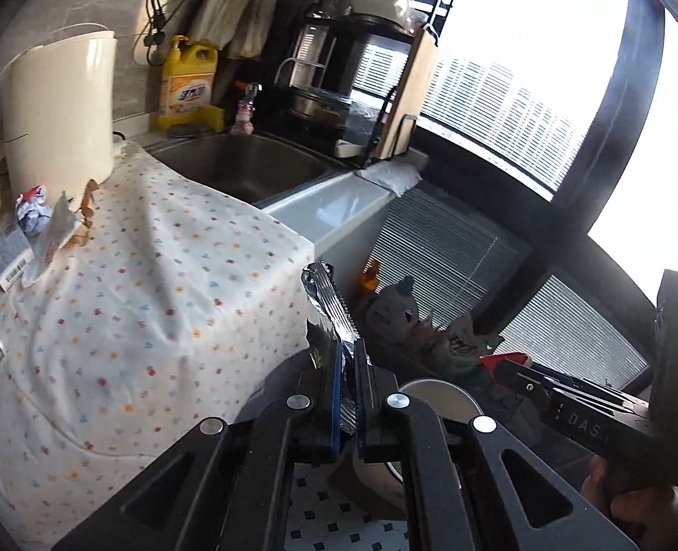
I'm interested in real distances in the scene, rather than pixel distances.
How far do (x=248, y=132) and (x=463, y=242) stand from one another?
0.661 metres

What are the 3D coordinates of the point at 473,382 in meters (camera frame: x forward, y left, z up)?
(0.902, -0.502, -0.400)

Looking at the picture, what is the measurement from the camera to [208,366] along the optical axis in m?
0.228

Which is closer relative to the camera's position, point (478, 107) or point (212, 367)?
point (212, 367)

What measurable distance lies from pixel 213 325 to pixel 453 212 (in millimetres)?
727

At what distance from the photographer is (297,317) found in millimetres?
374

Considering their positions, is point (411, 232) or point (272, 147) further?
point (411, 232)

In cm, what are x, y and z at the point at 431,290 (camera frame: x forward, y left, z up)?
(91.5, -31.4, -5.0)

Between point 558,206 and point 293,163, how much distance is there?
2.360ft

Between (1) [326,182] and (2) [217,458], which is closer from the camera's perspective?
(2) [217,458]

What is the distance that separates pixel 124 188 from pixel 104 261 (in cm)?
15.5

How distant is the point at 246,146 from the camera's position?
1.983 feet

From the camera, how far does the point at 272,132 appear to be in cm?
62.4

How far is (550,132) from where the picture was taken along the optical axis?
0.518m

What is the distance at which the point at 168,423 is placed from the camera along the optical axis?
0.646 ft

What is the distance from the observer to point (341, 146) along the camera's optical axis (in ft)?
1.558

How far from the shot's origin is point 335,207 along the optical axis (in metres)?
0.429

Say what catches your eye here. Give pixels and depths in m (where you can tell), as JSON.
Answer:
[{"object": "cream kettle", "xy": [58, 118]}, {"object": "dotted cloth", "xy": [140, 282], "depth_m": 0.223}, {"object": "silver foil snack wrapper", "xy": [329, 304], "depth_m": 0.150}, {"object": "steel sink", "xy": [245, 168], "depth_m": 0.639}, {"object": "barcode label", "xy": [11, 259]}, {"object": "crumpled wrapper", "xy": [33, 211]}]
